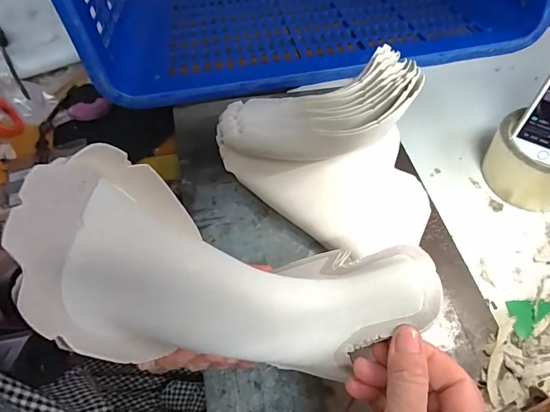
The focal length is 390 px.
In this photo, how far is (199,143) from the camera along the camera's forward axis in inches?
18.47

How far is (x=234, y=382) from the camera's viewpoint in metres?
0.331

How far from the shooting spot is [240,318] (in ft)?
0.654

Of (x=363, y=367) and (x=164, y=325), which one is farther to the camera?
(x=363, y=367)

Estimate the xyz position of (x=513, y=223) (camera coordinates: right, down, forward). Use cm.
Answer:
(25.2, 1.8, 38.1)

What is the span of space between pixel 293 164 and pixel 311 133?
91 millimetres

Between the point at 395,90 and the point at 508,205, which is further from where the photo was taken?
the point at 508,205

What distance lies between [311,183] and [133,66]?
12.35 inches

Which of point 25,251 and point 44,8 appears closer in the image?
point 25,251

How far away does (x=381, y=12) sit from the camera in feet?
2.022

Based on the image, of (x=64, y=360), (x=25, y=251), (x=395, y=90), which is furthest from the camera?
(x=64, y=360)

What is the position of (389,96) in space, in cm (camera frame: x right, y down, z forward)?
(8.4, -7.9, 27.1)

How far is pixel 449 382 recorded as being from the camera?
198 millimetres

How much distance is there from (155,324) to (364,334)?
0.113m

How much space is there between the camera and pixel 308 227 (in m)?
0.379

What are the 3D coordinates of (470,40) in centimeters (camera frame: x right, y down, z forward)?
(28.9, -24.5, 53.3)

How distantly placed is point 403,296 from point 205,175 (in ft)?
0.954

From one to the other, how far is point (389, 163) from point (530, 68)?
0.296 meters

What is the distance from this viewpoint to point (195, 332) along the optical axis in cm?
20.1

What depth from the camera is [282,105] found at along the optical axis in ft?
1.155

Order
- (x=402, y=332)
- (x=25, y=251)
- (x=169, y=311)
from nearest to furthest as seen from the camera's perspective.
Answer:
1. (x=25, y=251)
2. (x=169, y=311)
3. (x=402, y=332)

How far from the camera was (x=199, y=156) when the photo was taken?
1.511ft

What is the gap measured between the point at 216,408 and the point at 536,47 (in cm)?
60.8
